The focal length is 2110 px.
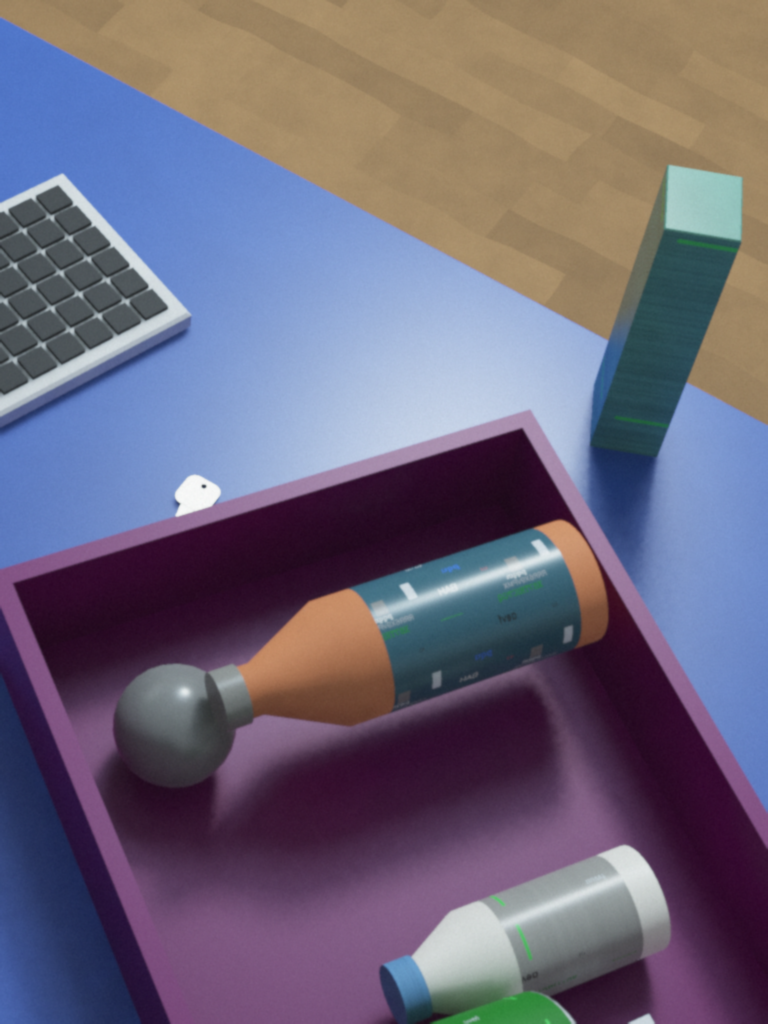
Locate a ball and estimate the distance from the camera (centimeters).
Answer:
(170, 727), 101.0 centimeters

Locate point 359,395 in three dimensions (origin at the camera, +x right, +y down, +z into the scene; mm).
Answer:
(-14, -67, 1210)

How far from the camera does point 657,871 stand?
106.1cm

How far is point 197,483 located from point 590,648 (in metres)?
0.233

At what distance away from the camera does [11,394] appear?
116.4 cm

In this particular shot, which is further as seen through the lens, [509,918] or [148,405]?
[148,405]

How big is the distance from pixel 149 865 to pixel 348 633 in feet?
0.505

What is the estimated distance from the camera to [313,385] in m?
1.210

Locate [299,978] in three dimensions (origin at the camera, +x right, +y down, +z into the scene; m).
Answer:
(-0.040, 0.222, 1.007)

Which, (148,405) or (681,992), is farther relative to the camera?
(148,405)

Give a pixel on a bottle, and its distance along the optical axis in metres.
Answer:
[534,938], 0.976 metres

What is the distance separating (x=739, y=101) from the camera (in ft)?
8.199

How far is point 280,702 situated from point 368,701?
4.2 cm

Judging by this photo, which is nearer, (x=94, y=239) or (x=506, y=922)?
(x=506, y=922)

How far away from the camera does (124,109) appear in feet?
4.307

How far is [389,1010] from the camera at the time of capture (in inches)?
39.49

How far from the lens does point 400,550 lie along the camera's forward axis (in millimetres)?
1150

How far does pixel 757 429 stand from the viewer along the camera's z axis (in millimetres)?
1232

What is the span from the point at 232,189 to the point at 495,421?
0.272m
